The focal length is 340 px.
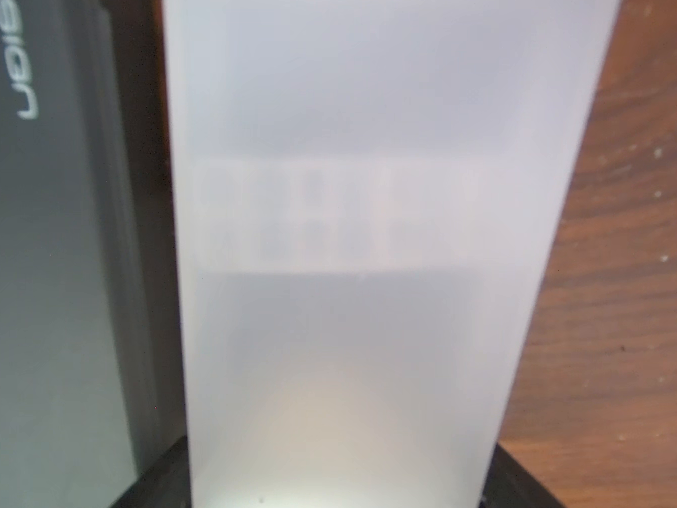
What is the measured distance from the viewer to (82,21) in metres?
0.057

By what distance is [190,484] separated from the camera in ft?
0.243

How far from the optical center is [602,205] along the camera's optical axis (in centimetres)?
8.5

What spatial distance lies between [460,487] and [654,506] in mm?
80

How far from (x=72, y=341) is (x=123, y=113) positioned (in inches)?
1.79

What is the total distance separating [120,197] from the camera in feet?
0.211

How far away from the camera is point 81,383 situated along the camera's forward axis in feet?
0.228

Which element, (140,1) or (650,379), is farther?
(650,379)

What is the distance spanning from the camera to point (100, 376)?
69 millimetres

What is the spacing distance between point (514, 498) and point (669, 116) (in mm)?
85

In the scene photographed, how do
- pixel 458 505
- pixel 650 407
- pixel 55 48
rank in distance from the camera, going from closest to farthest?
pixel 55 48 → pixel 458 505 → pixel 650 407

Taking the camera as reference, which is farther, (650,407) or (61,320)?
(650,407)

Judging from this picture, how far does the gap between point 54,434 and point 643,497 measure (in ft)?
0.543

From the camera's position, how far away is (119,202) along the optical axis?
2.53 inches

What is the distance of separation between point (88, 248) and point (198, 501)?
0.189 ft

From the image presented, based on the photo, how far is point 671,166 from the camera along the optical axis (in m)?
0.083

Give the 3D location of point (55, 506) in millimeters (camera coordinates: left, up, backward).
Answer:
(70, -58, -77)

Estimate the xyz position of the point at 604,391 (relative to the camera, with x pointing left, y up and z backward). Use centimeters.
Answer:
(-7.4, -3.6, -9.8)

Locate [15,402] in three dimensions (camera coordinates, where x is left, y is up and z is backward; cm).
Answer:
(7.4, -3.2, -7.2)

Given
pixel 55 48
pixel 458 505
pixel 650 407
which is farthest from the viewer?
pixel 650 407

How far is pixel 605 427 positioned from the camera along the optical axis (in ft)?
0.331
